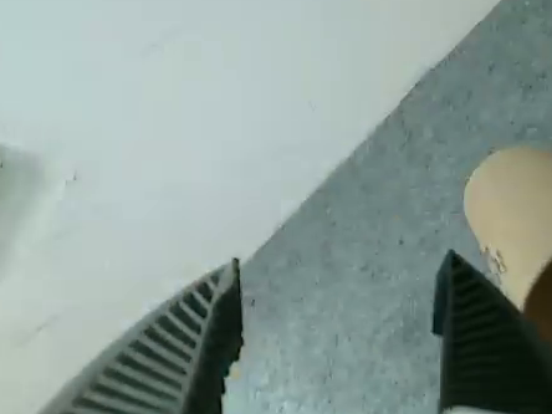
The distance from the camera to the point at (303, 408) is 34.3 centimetres.
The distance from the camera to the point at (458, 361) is 9.2 centimetres.
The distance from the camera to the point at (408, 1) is 39.5 centimetres.
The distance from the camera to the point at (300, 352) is 36.9 centimetres.
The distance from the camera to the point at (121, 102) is 42.5 centimetres.
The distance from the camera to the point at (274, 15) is 39.3 centimetres.
